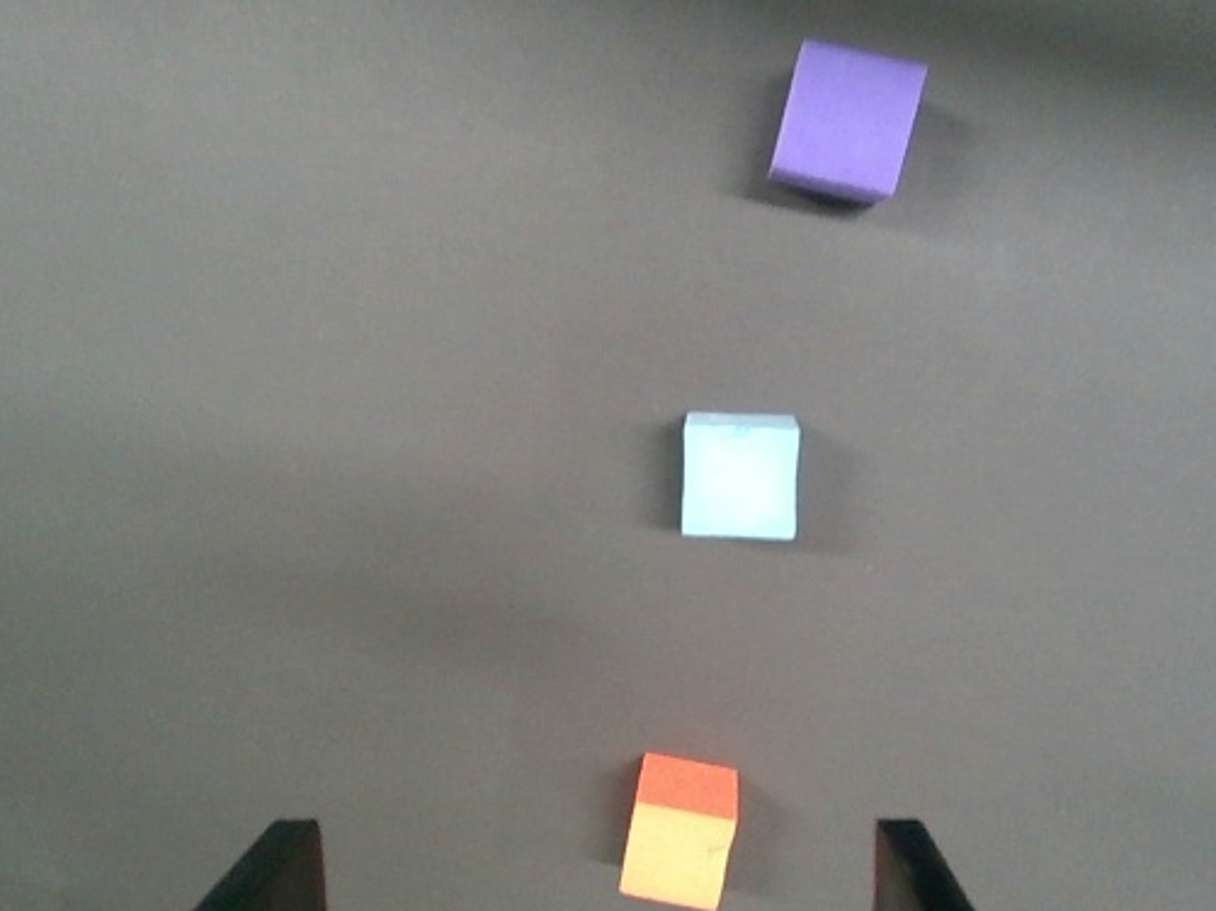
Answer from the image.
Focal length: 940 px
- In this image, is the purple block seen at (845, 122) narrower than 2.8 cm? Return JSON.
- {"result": false}
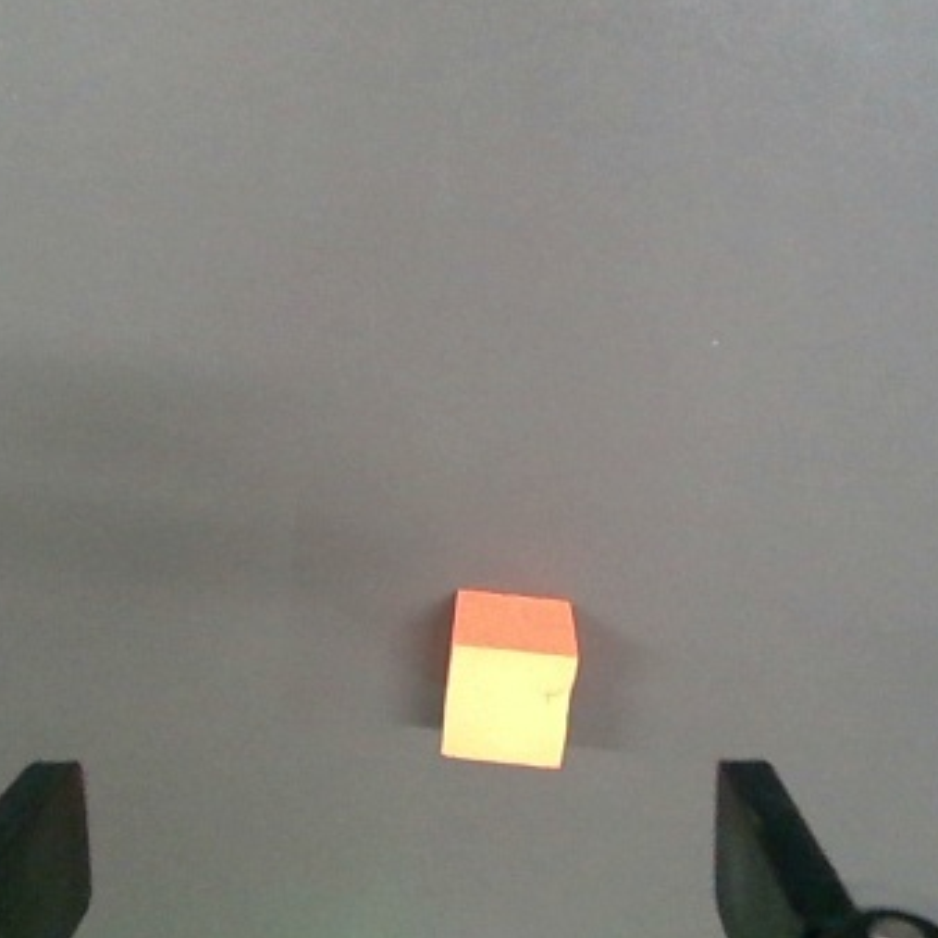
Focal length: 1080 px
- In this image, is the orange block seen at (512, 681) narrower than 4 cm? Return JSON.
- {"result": false}
